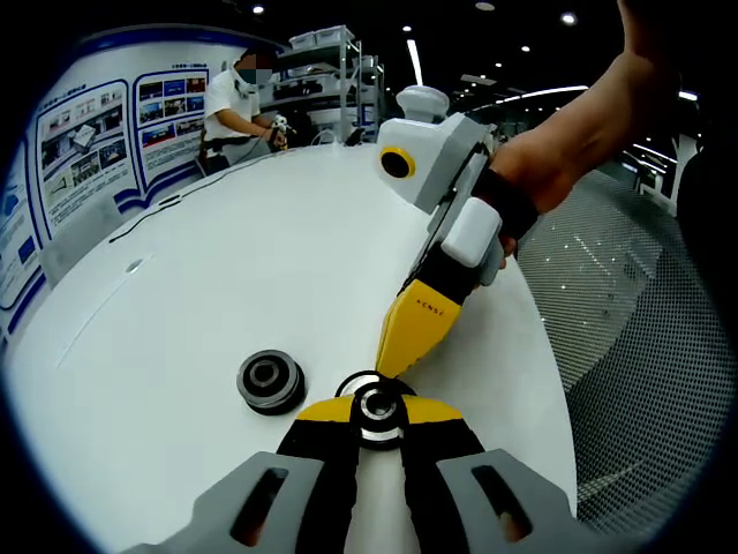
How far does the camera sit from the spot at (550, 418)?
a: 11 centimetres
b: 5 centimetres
a

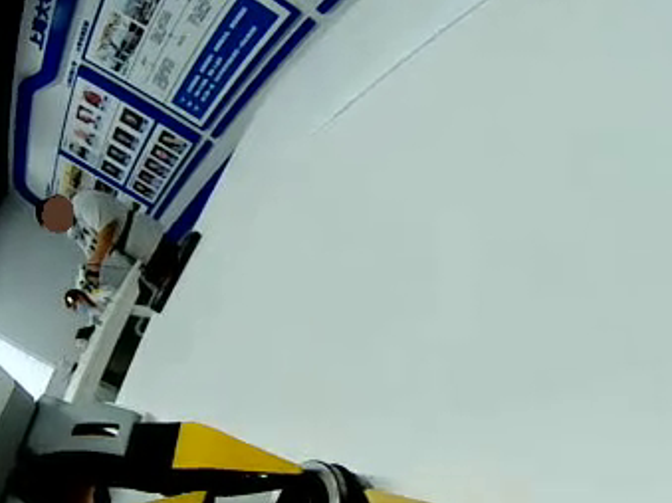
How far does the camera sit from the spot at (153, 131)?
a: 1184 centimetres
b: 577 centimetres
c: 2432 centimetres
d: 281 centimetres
d

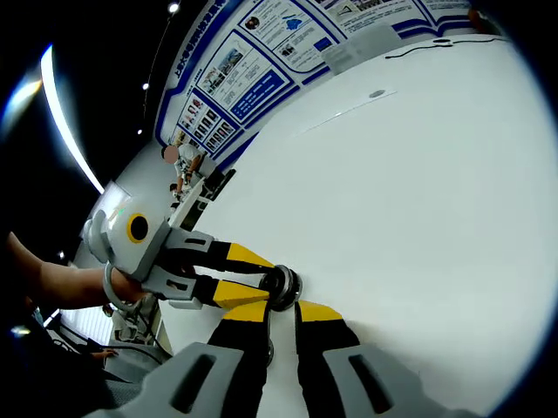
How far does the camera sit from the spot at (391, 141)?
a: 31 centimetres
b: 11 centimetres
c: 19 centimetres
c

